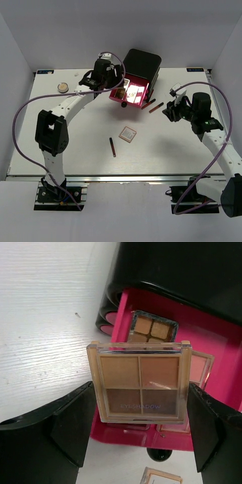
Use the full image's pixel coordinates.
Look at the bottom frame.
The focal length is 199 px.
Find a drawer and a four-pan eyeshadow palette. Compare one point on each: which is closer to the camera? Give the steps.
Drawer: at (228, 358), depth ≈ 24.9 cm
Four-pan eyeshadow palette: at (140, 388), depth ≈ 13.2 cm
Depths: 13.2 < 24.9
Closer: four-pan eyeshadow palette
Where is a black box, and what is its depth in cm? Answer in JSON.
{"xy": [203, 283], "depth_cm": 17.7}
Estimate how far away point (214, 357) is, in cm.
24.3
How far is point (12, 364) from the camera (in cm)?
28.0
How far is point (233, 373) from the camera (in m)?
0.25
